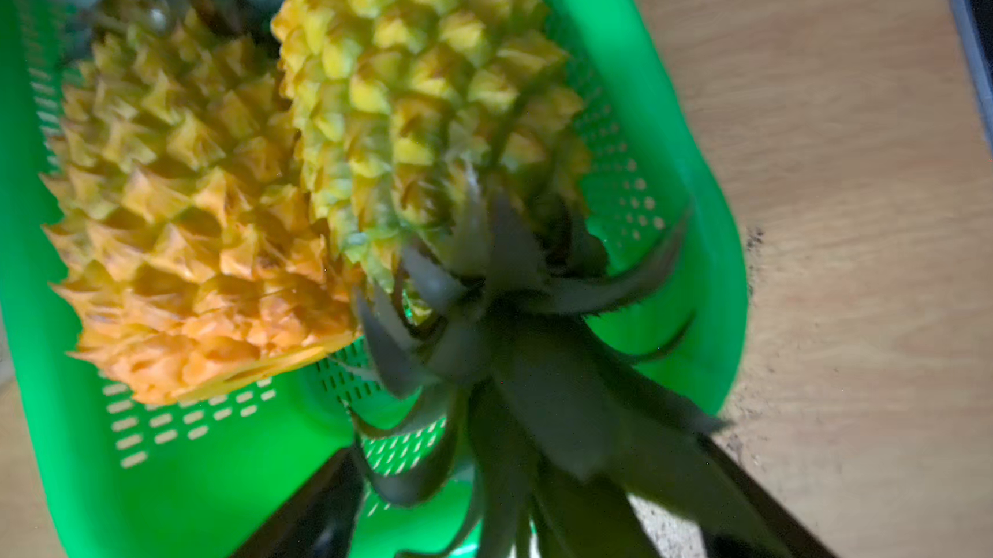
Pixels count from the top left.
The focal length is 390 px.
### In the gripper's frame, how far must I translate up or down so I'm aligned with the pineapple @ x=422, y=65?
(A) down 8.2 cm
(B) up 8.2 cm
(B)

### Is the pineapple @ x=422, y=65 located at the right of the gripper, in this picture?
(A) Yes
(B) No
(B)

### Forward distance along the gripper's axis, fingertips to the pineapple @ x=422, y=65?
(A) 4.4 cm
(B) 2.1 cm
(A)

